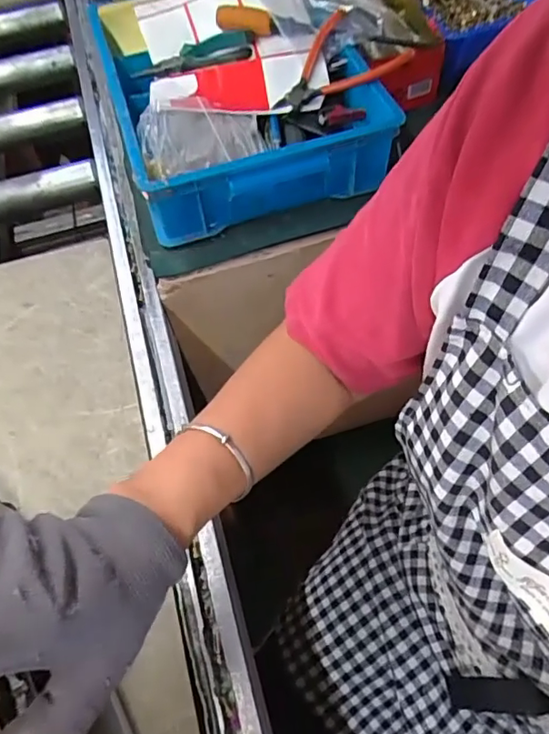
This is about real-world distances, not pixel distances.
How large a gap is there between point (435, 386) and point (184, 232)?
34.6 centimetres

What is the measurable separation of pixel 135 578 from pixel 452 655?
361mm

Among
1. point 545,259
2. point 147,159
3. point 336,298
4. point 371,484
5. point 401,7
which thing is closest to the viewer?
point 545,259

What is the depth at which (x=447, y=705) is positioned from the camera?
50.6 cm

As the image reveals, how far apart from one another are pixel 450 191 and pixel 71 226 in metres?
0.929

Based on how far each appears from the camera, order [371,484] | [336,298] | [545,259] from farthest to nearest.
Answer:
[371,484] > [336,298] > [545,259]

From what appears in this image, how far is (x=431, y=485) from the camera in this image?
0.345 m

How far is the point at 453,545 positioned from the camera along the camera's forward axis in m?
0.351

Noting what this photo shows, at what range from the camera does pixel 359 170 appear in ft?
1.913

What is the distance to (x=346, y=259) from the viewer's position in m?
0.357

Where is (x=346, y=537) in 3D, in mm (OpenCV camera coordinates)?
(84, 199, 623)

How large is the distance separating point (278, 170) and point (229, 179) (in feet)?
0.164

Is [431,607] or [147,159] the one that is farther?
[147,159]

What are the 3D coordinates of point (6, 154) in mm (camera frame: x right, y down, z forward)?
(-416, -331, 838)

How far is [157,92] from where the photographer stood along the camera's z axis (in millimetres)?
613

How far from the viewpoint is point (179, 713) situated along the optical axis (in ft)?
1.250

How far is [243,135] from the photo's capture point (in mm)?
568

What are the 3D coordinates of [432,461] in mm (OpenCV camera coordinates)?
(100, 60, 339)

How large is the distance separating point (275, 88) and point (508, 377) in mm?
530

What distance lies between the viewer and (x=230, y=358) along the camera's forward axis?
705 millimetres

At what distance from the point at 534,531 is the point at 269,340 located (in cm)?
22.4

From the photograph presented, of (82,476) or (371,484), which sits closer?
(82,476)
